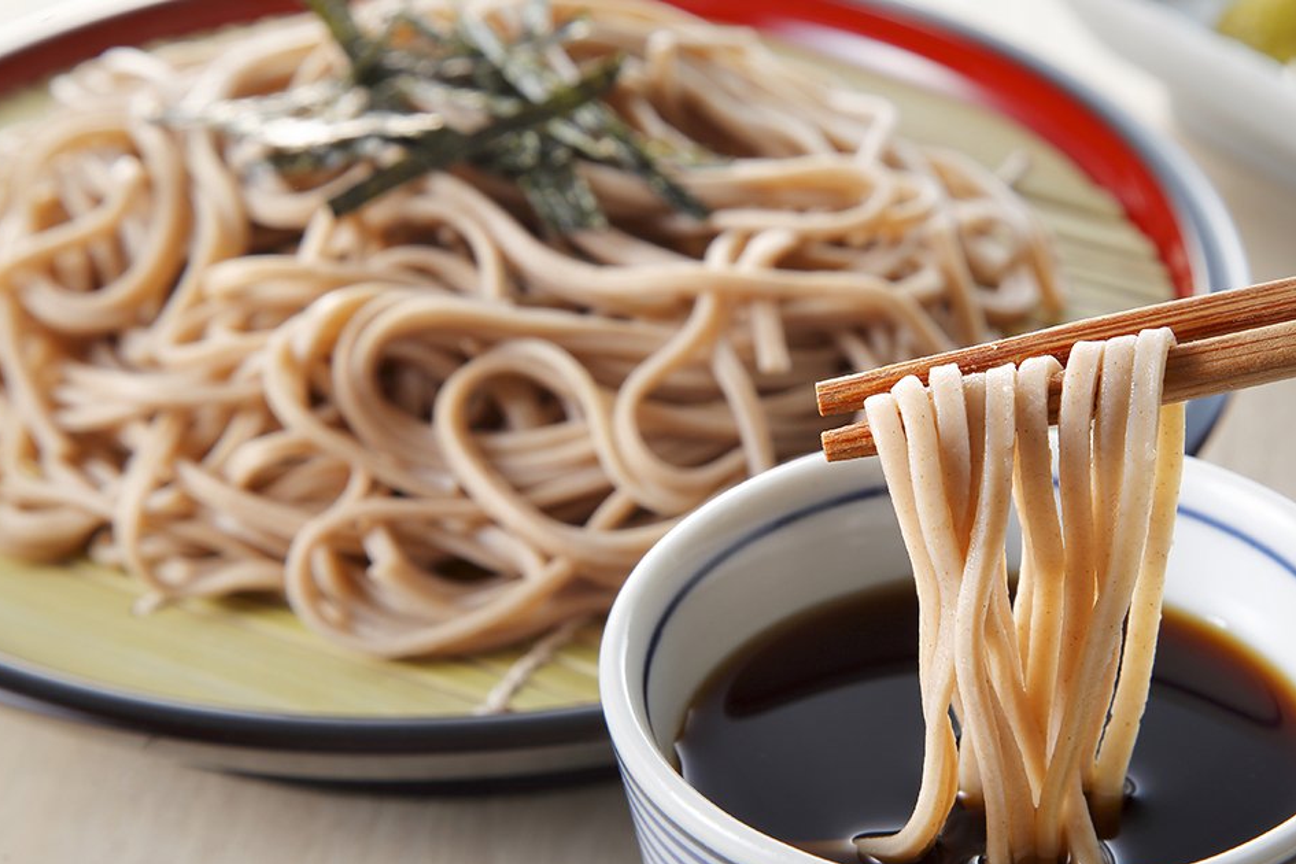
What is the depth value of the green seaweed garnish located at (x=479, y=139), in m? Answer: roughly 0.40 m
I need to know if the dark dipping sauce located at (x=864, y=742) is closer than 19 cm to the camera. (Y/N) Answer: N
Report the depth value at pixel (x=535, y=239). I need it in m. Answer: roughly 0.40 m
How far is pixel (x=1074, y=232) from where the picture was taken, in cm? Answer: roughly 44 cm
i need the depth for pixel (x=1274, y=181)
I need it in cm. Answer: roughly 51 cm
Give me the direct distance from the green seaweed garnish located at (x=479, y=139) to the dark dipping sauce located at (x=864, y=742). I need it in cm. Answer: roughly 16 cm
